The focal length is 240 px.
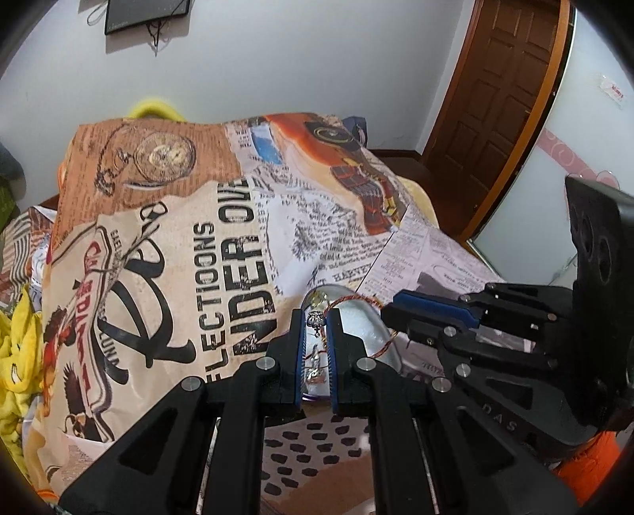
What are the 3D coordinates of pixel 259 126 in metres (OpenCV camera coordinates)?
(-0.159, -0.349, 0.585)

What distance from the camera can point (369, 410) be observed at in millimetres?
64

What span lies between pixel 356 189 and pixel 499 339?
0.318m

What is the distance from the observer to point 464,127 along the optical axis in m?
1.466

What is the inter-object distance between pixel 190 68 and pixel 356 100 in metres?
1.052

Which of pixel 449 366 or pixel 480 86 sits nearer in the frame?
pixel 449 366

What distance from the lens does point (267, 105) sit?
1.144 m

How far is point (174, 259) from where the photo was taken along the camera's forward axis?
8.29 inches

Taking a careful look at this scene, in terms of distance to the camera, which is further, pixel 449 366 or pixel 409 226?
pixel 409 226

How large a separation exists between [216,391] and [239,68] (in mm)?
1335

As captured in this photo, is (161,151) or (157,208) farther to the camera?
(161,151)

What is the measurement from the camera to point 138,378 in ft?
0.425

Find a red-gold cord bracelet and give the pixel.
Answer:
[352,297]

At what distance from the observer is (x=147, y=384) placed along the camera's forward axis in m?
0.130

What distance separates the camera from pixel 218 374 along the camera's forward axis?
0.161m

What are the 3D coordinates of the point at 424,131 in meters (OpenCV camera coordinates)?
(0.958, -1.104, 1.825)

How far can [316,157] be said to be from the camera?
1.698ft

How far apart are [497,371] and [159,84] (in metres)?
1.371
